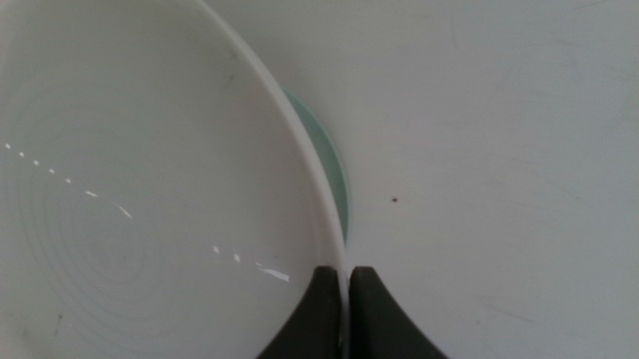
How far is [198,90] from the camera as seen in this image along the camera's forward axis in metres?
0.131

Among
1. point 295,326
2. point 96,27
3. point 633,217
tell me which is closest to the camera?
point 295,326

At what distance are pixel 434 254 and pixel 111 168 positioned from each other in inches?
8.06

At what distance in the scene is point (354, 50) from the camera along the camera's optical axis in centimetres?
29.1

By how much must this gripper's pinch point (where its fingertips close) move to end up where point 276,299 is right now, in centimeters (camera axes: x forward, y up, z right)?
(2.0, -0.6, -2.0)

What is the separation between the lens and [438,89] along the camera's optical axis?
27.5 cm

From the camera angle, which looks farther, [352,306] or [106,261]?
[106,261]

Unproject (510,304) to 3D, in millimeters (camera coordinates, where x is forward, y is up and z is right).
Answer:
(273, -76, 115)

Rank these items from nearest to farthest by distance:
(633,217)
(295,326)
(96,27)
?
(295,326), (96,27), (633,217)

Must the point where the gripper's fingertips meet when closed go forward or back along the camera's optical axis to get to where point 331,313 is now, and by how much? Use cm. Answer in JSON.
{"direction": "back", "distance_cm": 2.8}

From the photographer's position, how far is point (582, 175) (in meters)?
0.252

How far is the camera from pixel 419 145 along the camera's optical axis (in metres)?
0.282

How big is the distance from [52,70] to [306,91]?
0.183m

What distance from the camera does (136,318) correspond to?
0.493 ft

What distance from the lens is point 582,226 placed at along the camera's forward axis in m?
0.255

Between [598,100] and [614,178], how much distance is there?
0.142 feet

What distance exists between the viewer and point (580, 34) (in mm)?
244

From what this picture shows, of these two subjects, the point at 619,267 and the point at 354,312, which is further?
the point at 619,267

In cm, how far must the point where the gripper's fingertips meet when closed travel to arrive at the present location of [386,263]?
18.1

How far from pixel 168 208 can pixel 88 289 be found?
4.3cm

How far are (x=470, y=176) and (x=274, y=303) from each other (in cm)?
17.5

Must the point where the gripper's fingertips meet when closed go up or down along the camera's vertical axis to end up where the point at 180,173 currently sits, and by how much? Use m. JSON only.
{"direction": "up", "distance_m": 0.033}

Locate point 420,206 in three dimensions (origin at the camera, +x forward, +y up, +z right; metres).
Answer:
(0.285, -0.018, 0.064)

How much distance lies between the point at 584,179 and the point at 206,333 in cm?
21.7

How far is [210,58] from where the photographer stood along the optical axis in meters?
0.129

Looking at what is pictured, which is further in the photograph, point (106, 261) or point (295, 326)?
point (106, 261)

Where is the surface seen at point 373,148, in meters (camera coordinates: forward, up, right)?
(0.292, 0.020, 0.035)
